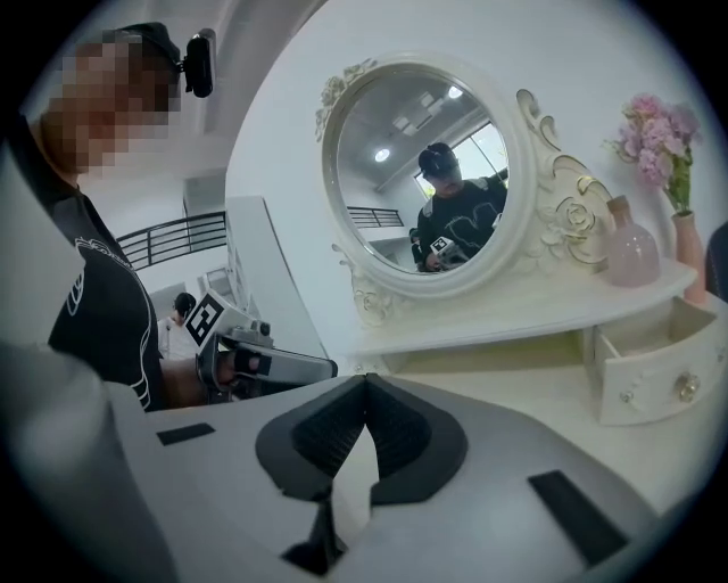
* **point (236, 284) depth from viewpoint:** 54 inches
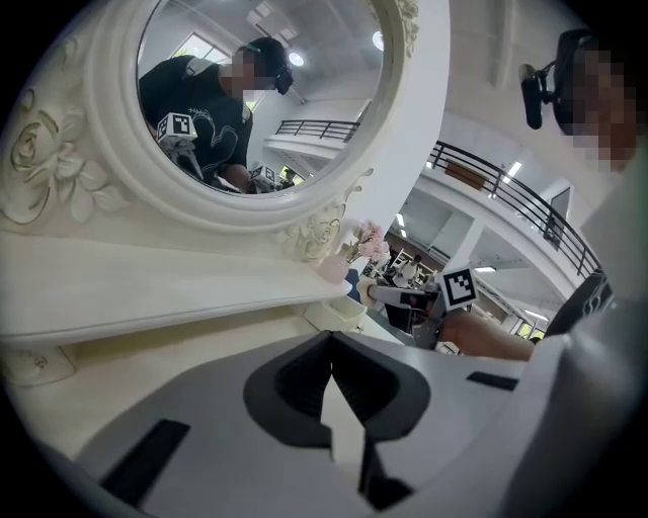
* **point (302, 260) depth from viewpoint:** 16 inches
